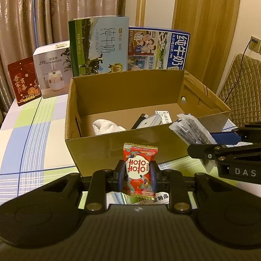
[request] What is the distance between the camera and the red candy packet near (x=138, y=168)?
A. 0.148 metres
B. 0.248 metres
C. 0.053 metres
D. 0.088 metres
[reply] A
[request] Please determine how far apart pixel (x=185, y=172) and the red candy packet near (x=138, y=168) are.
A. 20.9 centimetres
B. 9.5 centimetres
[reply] A
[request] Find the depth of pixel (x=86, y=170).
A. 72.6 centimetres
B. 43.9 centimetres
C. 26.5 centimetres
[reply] C
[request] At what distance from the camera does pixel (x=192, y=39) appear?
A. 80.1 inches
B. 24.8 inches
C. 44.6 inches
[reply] B
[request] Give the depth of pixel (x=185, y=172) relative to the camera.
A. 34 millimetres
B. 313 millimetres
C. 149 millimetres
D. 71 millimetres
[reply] B
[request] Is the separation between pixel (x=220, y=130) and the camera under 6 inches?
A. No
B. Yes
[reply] A
